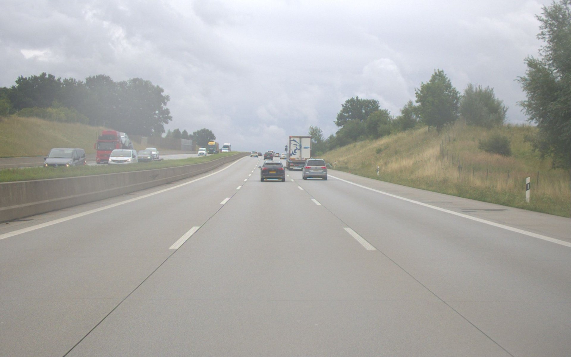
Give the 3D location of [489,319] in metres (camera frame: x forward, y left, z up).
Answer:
(10.11, -2.04, -1.43)

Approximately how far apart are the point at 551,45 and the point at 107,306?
53.8m

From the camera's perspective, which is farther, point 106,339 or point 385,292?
point 385,292

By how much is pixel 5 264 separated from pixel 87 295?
3.71m

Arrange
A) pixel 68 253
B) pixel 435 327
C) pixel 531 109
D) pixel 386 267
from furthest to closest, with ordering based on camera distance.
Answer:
pixel 531 109 → pixel 68 253 → pixel 386 267 → pixel 435 327

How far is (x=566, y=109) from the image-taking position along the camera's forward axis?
53.2 m

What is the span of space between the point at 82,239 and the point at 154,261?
453 centimetres

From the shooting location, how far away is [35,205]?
2795 centimetres

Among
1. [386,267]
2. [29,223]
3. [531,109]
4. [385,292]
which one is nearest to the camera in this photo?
[385,292]

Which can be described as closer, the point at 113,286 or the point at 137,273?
the point at 113,286

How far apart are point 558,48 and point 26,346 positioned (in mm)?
55468

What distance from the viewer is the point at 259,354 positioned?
26.5ft

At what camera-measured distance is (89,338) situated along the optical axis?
880 centimetres

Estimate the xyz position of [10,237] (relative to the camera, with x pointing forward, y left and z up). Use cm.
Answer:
(1984, 531, -122)

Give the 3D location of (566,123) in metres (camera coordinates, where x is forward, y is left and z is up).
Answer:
(55.33, -15.35, 2.80)

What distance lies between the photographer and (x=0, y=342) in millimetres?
8544

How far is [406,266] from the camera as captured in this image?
1519 cm

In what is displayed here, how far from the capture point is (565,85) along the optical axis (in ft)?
179

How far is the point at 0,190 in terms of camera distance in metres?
24.6

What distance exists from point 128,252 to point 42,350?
345 inches

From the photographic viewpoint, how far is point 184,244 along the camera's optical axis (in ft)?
60.9

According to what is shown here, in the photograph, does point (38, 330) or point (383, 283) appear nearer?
point (38, 330)

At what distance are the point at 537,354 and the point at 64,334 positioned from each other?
4.06 metres
